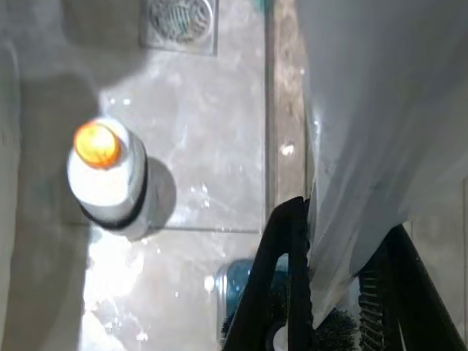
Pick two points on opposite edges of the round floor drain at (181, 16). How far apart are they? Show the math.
Real size ≈ 8.4 cm
Opposite edges: (148, 16), (211, 16)
Apparent size = 211 − 148 = 63 px
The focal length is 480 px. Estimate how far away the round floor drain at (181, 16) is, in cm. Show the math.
Depth = focal length × real size ÷ apparent size = 480 × 8.4 ÷ 63 = 64.0 cm
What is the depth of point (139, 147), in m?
0.408
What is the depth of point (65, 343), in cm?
57.1
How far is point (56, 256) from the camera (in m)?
0.577
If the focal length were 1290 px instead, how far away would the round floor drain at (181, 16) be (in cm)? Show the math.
Depth = focal length × real size ÷ apparent size = 1290 × 8.4 ÷ 63 = 172.0 cm
